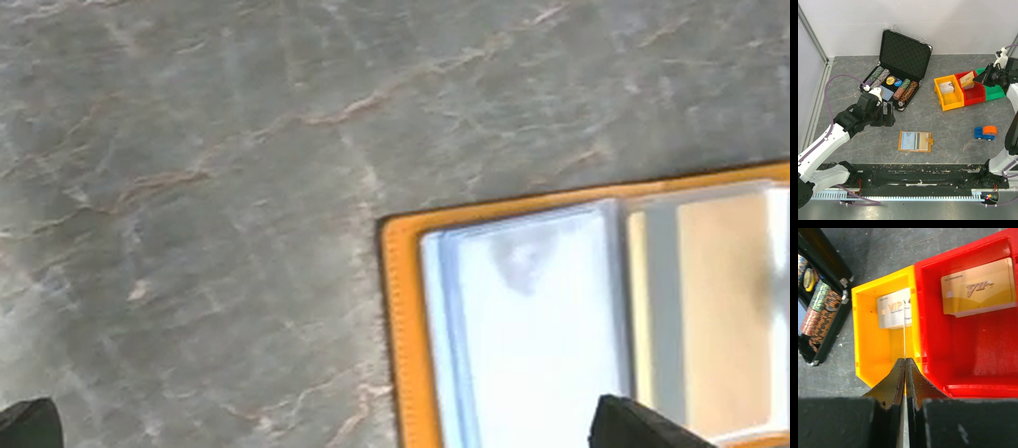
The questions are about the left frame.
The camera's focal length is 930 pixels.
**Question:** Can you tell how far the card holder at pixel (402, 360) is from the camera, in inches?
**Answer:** 11.8 in.

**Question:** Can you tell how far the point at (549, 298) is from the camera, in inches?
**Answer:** 12.1 in.

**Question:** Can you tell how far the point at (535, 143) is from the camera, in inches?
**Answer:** 12.4 in.

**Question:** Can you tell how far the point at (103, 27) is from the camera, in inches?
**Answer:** 10.6 in.

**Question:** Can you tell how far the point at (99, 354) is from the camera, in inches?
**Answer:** 10.8 in.

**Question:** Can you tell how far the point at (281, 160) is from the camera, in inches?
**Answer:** 11.3 in.

